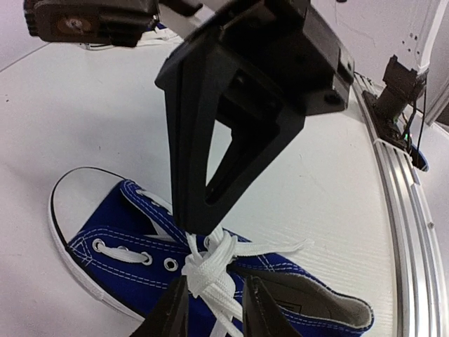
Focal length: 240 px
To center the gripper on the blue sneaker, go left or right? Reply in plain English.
For the blue sneaker, it's left.

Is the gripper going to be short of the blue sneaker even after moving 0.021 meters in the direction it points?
yes

